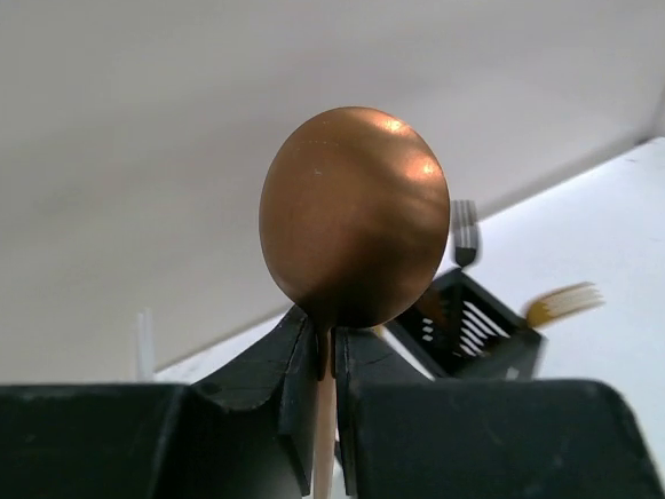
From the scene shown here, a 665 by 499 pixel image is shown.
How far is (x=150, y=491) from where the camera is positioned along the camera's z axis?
0.030m

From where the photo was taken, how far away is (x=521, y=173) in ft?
2.208

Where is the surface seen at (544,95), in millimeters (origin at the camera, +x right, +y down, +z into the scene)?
(289, -210, 602)

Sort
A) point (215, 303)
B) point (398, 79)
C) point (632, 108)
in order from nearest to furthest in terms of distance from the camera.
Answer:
point (398, 79) → point (215, 303) → point (632, 108)

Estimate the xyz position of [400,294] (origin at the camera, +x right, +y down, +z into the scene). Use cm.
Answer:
(1.6, 1.1, 10.7)

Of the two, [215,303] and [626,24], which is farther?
[626,24]

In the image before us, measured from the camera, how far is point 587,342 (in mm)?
485

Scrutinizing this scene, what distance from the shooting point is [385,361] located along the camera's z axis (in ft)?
0.288

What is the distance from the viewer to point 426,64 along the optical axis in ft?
1.577

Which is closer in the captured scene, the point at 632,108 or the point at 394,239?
the point at 394,239

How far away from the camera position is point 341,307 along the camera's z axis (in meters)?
0.111

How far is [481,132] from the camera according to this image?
580 millimetres

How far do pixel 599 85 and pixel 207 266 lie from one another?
61.2cm

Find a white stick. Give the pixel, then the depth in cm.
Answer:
[144, 347], 31.0 cm

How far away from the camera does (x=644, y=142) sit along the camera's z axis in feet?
2.596

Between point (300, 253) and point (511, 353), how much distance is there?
286mm

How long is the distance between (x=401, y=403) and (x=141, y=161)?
1.338 ft

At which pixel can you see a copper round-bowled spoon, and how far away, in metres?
[355,232], 0.101 metres

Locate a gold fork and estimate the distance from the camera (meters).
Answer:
(564, 305), 0.328 meters

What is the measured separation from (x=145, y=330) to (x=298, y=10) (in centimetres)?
28.9

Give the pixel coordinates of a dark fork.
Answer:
[465,232]
